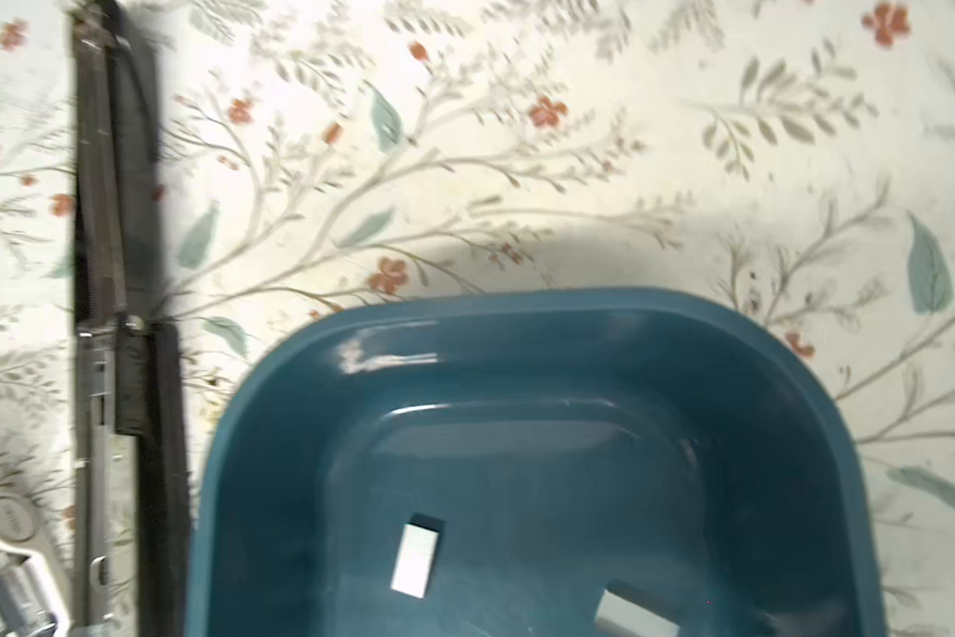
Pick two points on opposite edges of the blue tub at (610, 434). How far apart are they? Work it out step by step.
Physical span ≈ 16.7 cm
Edge pixels: (190, 577), (877, 577)
Apparent span = 877 − 190 = 687 px
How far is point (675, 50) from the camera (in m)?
0.208
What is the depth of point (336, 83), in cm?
23.2
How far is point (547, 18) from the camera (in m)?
0.219
